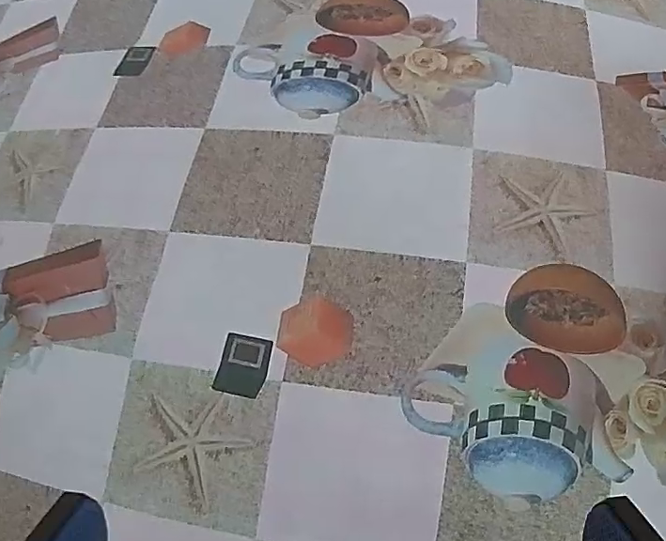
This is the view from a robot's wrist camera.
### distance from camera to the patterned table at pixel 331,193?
Approximately 0.263 m.

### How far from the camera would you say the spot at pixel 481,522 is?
Approximately 0.194 m.

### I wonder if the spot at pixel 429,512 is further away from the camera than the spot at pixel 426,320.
No.

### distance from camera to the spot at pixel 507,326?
Approximately 0.228 m.

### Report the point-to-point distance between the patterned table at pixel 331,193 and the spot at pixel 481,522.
Approximately 0.155 m.

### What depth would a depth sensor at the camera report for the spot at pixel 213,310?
Approximately 0.241 m.

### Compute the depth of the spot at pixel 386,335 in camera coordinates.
Approximately 0.230 m.

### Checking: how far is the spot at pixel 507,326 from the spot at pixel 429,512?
Approximately 0.081 m.

